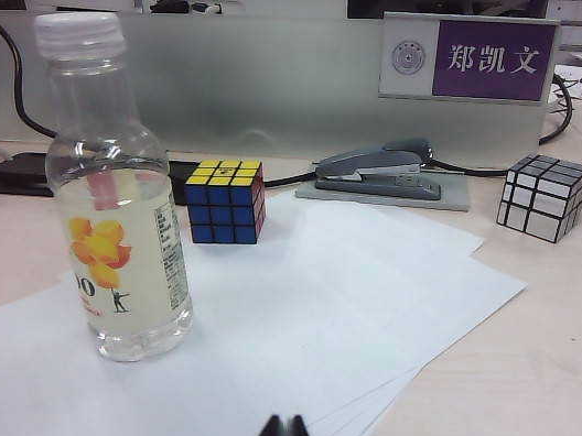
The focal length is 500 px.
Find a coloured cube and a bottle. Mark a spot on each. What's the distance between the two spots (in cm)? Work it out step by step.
Coloured cube: at (225, 199), depth ≈ 42.4 cm
Bottle: at (115, 202), depth ≈ 26.7 cm
Gap across the image ≈ 2.7 cm
Depth gap = 42.4 - 26.7 = 15.7 cm
Straight-line distance = √(gap across the image² + depth gap²) = √(2.7² + 15.7²) = 15.9 cm
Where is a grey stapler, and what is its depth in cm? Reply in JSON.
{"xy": [378, 173], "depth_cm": 52.6}
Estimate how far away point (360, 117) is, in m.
0.594
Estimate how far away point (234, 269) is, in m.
0.410
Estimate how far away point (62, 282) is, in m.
0.392
